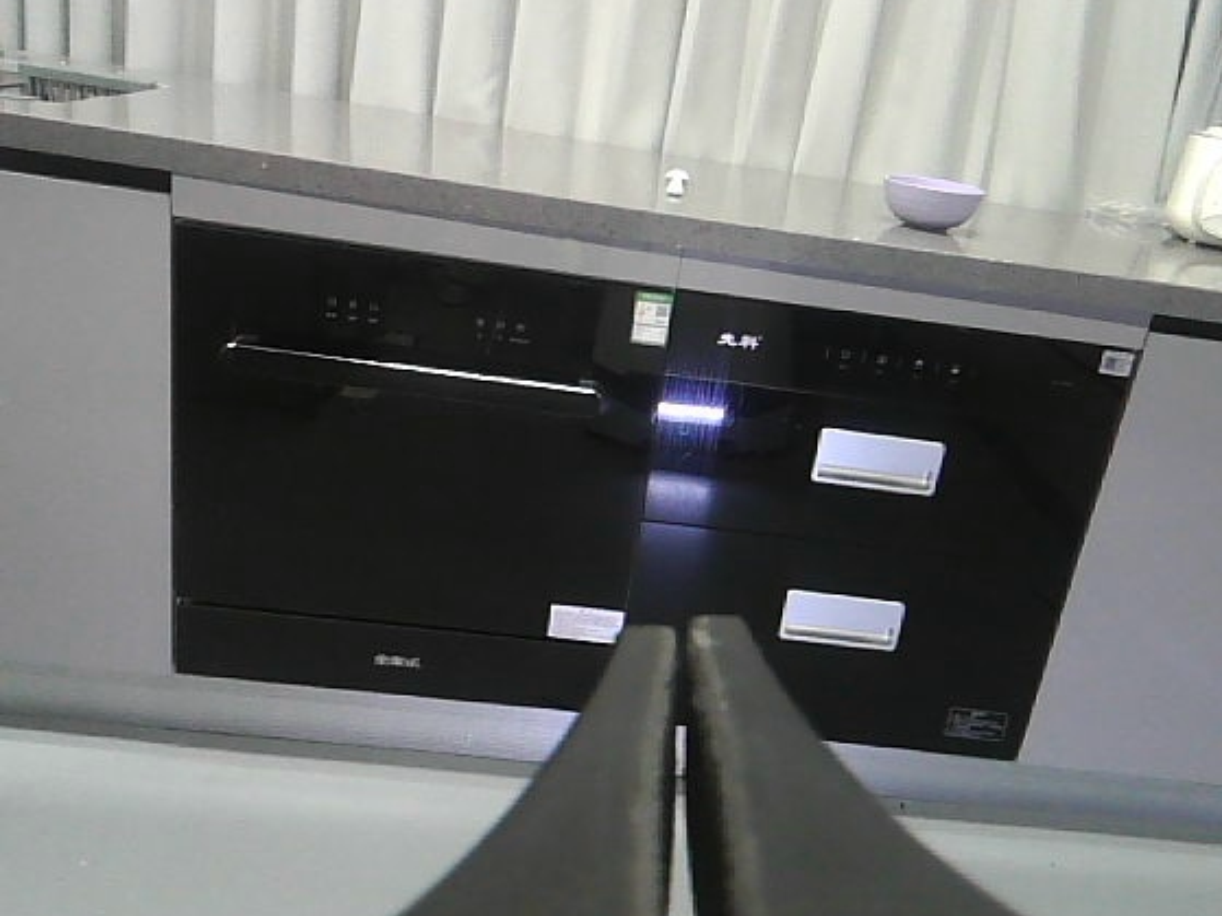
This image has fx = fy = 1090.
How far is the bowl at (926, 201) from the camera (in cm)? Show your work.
True span ~ 11.3 cm
Edge pixels: (885, 195), (974, 210)
Apparent span = sqrt((974 - 885)**2 + (210 - 195)**2) = 90 px
Depth = focal length * true span / apparent span = 1090 * 11.3 / 90 = 136.9 cm
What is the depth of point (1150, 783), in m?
1.598
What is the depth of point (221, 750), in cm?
149.9
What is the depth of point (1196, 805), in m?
1.617
